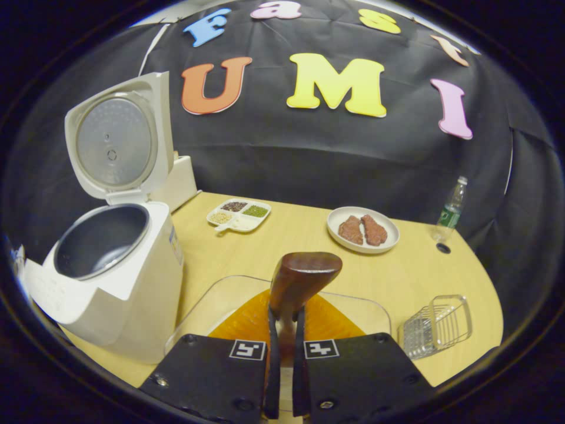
What's nearer the camera in this picture, the spot at (x=348, y=328) or the spot at (x=167, y=97)? Reply in plain English.
The spot at (x=348, y=328) is the nearer one.
Depth of the spot at (x=388, y=153) from the viewer? Give it in cm. Round it. Reply in plain English.
It's about 56 cm away.
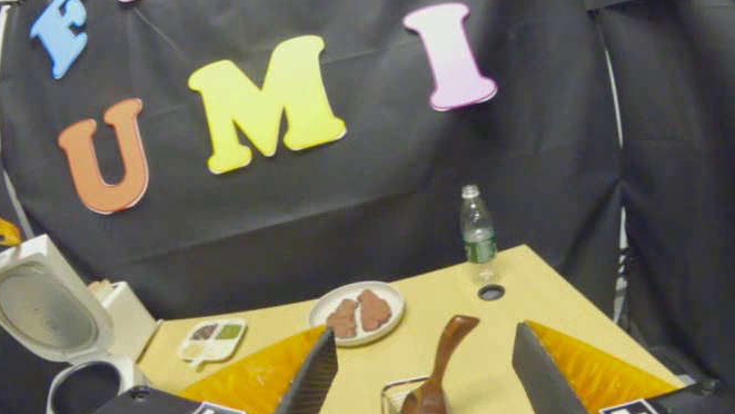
What's nearer the camera in this picture, the spot at (x=445, y=413) or the spot at (x=359, y=232)? Reply in plain English.
The spot at (x=445, y=413) is the nearer one.
Depth of the spot at (x=385, y=37) from the viewer? Give it in cm. Round it. Reply in plain English.
It's about 79 cm away.
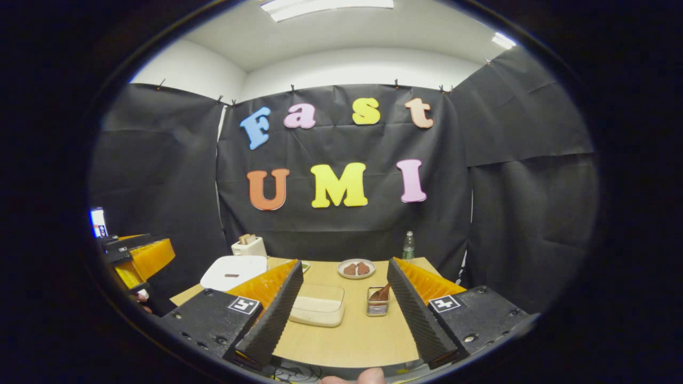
Depth of the spot at (x=435, y=131) from the viewer? Give it in cm. Round it. Reply in plain English.
It's about 104 cm away.
